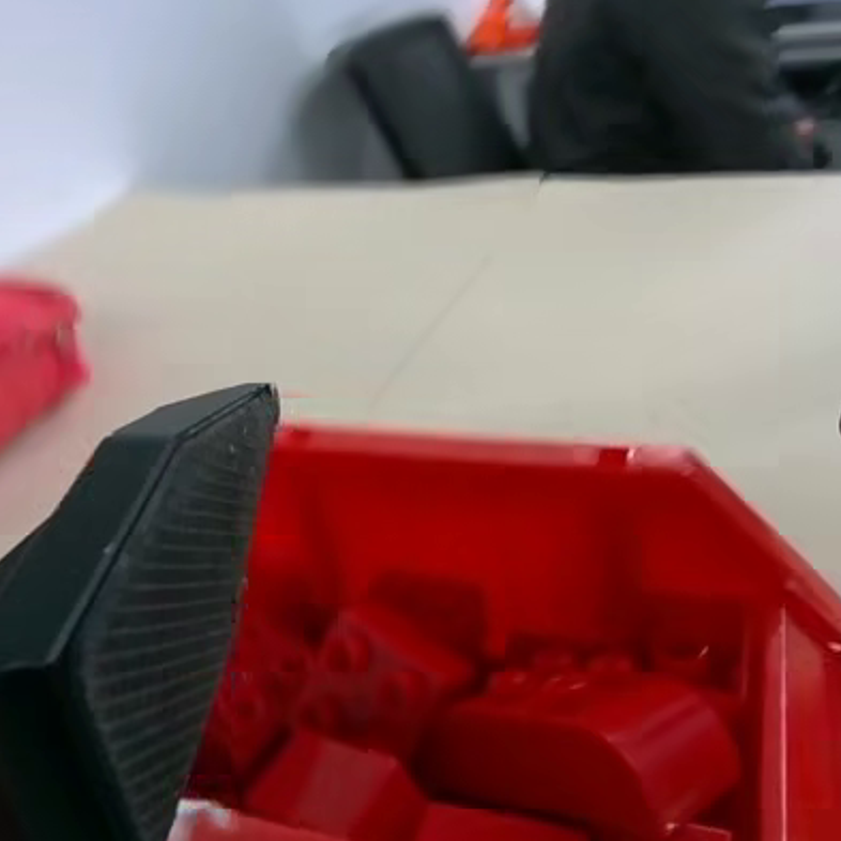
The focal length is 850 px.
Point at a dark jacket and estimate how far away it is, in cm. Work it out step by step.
Position in the image: (655, 69)
Edges: (546, 11), (767, 11)
Size in the image = 767 - 546 = 221 px
Actual size ≈ 23.8 cm
Distance = focal length × actual size / size in the image = 850 × 23.8 / 221 = 91.5 cm
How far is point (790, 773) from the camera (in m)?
0.17
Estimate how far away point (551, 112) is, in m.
0.98
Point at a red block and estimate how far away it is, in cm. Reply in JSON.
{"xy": [326, 786], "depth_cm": 18.9}
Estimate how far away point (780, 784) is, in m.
0.17
